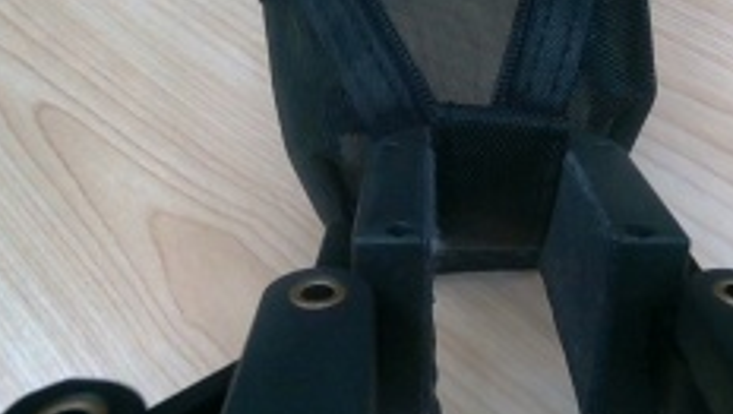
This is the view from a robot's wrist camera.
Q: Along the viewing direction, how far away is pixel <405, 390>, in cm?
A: 8.0 cm
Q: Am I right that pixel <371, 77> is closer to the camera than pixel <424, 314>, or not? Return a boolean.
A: false
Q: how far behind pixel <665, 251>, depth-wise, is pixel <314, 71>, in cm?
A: 3.7 cm
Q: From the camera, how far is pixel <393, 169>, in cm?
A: 8.9 cm
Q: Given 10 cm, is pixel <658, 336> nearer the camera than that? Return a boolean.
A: true
